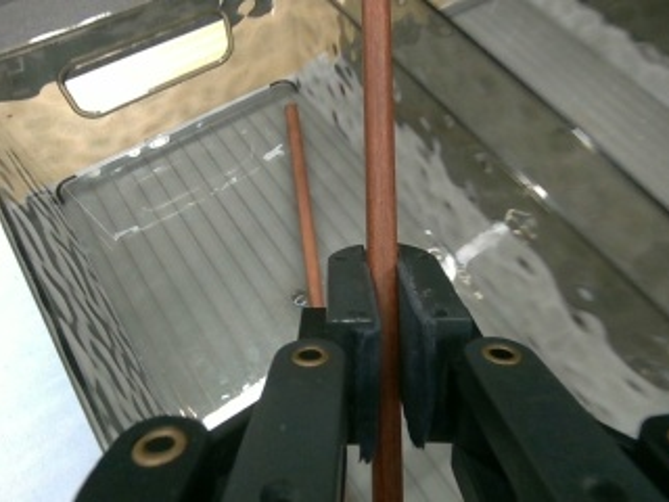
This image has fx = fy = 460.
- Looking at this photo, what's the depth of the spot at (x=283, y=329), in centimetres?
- That's 20.7 centimetres.
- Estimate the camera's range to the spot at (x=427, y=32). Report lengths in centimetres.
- Its depth is about 21.1 centimetres.
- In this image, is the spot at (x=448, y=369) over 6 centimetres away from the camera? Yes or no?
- yes
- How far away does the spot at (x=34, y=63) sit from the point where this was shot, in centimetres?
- Somewhere near 19.7 centimetres.
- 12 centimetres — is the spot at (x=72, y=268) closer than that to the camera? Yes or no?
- no
